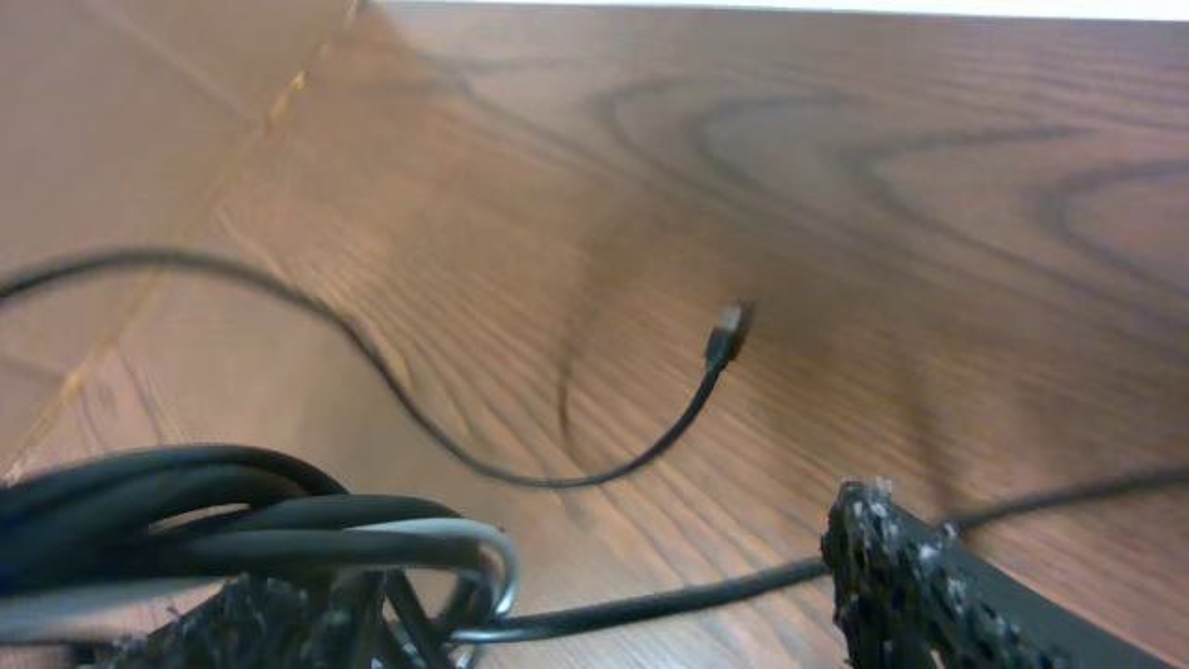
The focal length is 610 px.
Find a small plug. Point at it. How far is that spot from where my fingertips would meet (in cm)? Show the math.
Where the fingertips would meet: at (587, 553), depth ≈ 9.5 cm
Small plug: at (729, 333), depth ≈ 32.5 cm
Forward = object depth − fingertip depth = 32.5 − 9.5 = 23.0 cm
Right of the fingertips ≈ 7.6 cm
Down from the fingertips ≈ -3.4 cm
Straight-line distance = √(forward² + right² + down²) = √(23.0² + 7.6² + (-3.4)²) = 24.5 cm
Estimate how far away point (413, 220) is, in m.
0.515
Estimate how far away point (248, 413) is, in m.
0.518
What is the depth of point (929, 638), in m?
0.069
